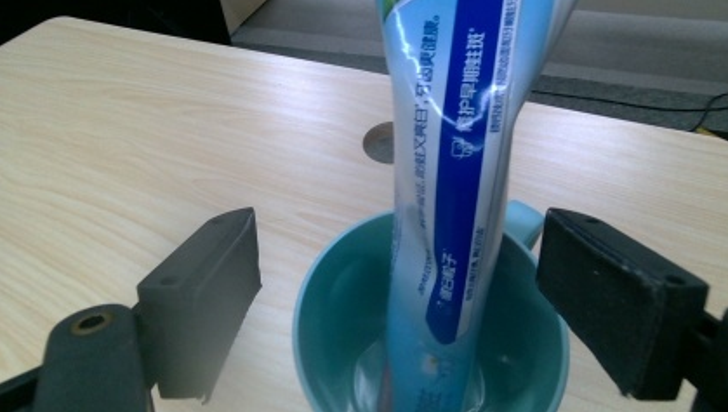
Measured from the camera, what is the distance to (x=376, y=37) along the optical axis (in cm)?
153.3

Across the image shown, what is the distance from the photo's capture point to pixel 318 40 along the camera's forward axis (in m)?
1.57

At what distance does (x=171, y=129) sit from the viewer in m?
0.35

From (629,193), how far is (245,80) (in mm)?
350

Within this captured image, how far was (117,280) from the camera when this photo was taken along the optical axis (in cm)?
25.6

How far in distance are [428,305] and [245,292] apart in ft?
0.16

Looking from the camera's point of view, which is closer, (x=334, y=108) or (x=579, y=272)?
(x=579, y=272)

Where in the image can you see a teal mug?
(509,331)

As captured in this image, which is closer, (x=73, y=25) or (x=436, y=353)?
(x=436, y=353)

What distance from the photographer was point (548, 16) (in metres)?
0.07

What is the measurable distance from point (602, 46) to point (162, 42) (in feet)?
4.92

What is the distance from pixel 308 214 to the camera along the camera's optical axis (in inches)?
10.82

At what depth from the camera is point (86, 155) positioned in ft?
1.11

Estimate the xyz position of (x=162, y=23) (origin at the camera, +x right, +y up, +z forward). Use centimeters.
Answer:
(-70.8, 64.2, 131.6)

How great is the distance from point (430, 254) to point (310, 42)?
164.2 cm

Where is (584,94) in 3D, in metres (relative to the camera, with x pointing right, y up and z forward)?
(0.730, 0.368, 1.239)

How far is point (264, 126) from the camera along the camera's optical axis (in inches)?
13.34

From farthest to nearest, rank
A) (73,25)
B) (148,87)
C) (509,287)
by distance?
(73,25)
(148,87)
(509,287)
